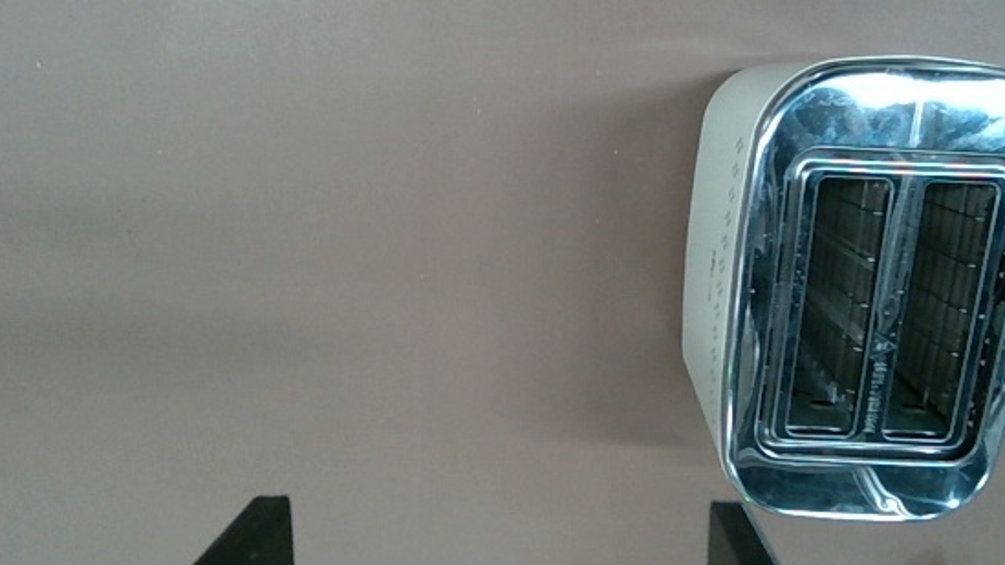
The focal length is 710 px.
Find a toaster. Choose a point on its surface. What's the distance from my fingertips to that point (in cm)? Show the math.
Where the fingertips would meet: pixel (507, 516), depth: about 16.4 cm
Toaster: pixel (872, 192), depth: about 36.0 cm
Ahead = object depth - fingertip depth = 36.0 - 16.4 = 19.6 cm
Right of the fingertips: about 17.3 cm
Down from the fingertips: about -9.4 cm
Total distance = sqrt(ahead^2 + right^2 + down^2) = sqrt(19.6^2 + 17.3^2 + (-9.4)^2) = 27.8 cm
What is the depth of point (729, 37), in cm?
49.8
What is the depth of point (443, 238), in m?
0.539
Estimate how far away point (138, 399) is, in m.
0.579
